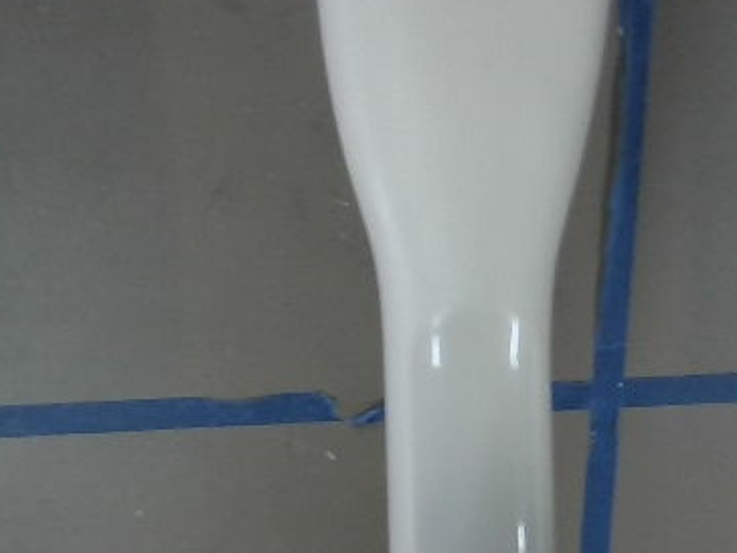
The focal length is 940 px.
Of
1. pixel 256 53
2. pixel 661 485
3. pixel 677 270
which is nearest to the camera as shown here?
pixel 256 53

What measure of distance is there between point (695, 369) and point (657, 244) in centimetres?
4.3

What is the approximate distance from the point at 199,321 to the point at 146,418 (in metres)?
0.035

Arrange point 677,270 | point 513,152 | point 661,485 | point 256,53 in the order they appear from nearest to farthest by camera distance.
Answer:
1. point 513,152
2. point 256,53
3. point 677,270
4. point 661,485

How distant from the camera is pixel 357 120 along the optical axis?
0.115 m

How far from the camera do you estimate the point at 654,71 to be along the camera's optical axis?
0.257 metres

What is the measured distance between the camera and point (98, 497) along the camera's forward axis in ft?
0.936

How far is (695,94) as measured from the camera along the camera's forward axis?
0.260m

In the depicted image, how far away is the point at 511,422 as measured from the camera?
0.114 metres

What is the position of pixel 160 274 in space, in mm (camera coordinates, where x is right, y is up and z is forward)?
(-59, 0, 268)

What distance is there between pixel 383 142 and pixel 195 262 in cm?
16.3

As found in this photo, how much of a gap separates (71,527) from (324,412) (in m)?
0.086

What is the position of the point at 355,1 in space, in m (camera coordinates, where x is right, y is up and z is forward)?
(-0.001, 0.032, 0.111)

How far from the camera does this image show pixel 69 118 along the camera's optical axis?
0.835ft

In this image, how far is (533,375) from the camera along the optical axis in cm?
11.5

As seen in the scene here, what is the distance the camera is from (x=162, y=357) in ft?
0.900

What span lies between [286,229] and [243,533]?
99 mm

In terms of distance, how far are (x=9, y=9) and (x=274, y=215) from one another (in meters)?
0.085

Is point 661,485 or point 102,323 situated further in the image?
point 661,485

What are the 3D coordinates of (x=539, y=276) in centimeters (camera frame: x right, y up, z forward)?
(2.1, 0.0, 11.5)

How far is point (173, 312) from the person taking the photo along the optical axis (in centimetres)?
27.1

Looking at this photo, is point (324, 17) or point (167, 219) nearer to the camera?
point (324, 17)
